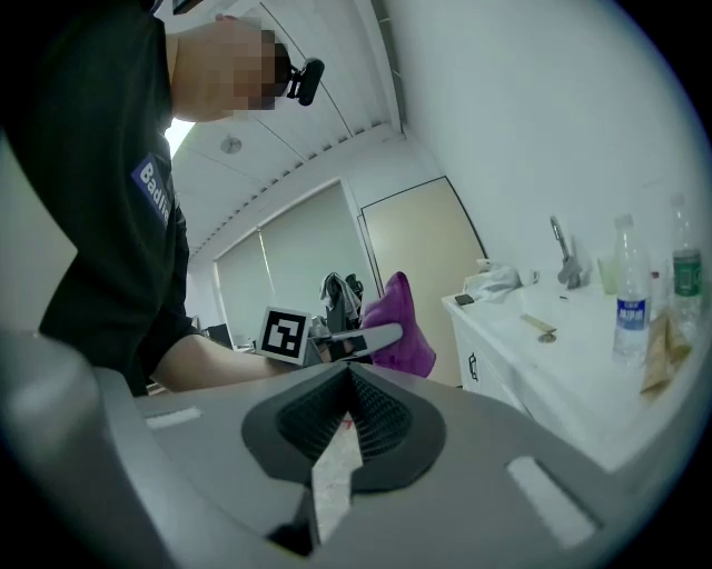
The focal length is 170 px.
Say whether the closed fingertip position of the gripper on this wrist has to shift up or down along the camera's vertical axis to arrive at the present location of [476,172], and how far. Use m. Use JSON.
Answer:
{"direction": "up", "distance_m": 0.766}

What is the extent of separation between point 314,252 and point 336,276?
127.5cm

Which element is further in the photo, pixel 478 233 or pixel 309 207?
pixel 309 207

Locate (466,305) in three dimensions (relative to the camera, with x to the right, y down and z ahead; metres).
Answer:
(0.557, 0.121, 0.739)

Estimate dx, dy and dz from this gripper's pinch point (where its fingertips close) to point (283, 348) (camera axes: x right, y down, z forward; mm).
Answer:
(-78, 28, 79)

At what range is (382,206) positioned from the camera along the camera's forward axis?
1.583m

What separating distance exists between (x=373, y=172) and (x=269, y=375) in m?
2.342

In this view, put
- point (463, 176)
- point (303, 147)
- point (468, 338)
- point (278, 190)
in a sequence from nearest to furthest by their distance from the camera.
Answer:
point (468, 338)
point (463, 176)
point (303, 147)
point (278, 190)

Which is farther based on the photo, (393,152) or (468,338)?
(393,152)

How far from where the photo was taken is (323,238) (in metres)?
2.401

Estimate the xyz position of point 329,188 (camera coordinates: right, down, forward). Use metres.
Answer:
(-0.364, -1.384, 2.318)

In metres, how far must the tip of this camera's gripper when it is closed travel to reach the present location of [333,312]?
1.271

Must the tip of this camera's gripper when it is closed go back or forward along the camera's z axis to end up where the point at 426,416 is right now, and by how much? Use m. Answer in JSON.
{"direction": "back", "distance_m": 0.052}

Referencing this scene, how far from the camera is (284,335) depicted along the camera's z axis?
7.54 inches

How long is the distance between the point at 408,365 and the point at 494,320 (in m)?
0.590

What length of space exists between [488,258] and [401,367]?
1.396m

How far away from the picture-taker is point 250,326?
2.987 meters

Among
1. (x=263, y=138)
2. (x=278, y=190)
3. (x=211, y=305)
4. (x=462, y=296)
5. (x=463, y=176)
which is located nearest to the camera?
(x=462, y=296)

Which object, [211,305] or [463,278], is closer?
[463,278]

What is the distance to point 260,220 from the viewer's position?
2.576m

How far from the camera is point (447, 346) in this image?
4.161 feet

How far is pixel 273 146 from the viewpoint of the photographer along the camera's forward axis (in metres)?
1.603

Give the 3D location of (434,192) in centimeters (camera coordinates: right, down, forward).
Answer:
(75.1, -82.5, 138.4)

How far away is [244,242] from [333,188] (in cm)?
208.3

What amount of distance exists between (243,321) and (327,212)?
9.022 ft

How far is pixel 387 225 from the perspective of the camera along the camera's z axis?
1540 mm

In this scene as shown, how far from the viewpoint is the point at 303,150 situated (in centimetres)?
185.5
